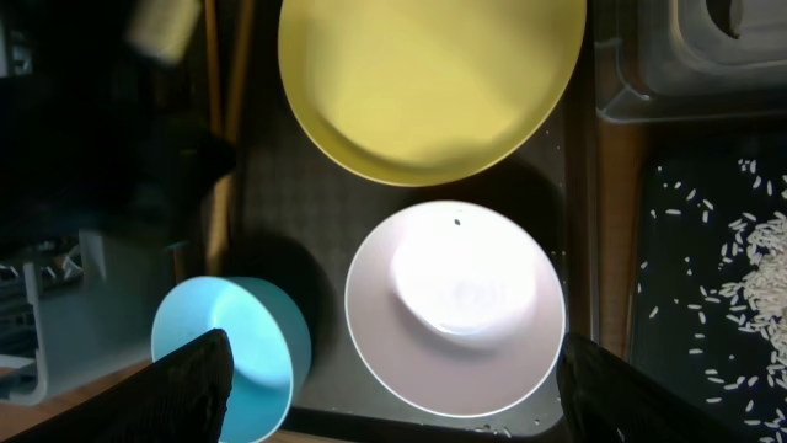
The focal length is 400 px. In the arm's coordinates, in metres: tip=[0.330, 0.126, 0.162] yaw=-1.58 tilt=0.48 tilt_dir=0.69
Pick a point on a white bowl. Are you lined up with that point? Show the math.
White bowl: pixel (455, 305)
Spot straight below the gripper: (474, 258)
Gap right in the image ≈ -0.012 m
Gap up in the image ≈ -0.032 m
Image right, in the arm's axes = (cos(yaw), sin(yaw)) = (cos(-1.58), sin(-1.58)) = (-0.009, -1.000)
Image up, in the arm's axes = (-sin(yaw), cos(yaw)) = (1.000, -0.009)
Move = gap right · image right + gap up · image up = -0.012 · (-0.009, -1.000) + (-0.032) · (1.000, -0.009) = (-0.032, 0.012) m
Target = tip + move = (0.330, 0.126) + (-0.032, 0.012) = (0.298, 0.138) m
Length of the move = √((-0.032)² + 0.012²) = 0.034 m
Lined up (within 0.02 m)? 0.034 ≥ 0.02, so no
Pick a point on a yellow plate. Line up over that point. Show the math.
Yellow plate: pixel (424, 79)
Spot straight below the gripper: (474, 258)
Gap right in the image ≈ -0.033 m
Gap up in the image ≈ 0.113 m
Image right, in the arm's axes = (cos(yaw), sin(yaw)) = (cos(-1.58), sin(-1.58)) = (-0.009, -1.000)
Image up, in the arm's axes = (-sin(yaw), cos(yaw)) = (1.000, -0.009)
Move = gap right · image right + gap up · image up = -0.033 · (-0.009, -1.000) + 0.113 · (1.000, -0.009) = (0.113, 0.032) m
Target = tip + move = (0.330, 0.126) + (0.113, 0.032) = (0.443, 0.158) m
Length of the move = √(0.113² + 0.032²) = 0.117 m
Lined up before the move (within 0.02 m)? 0.117 ≥ 0.02, so no
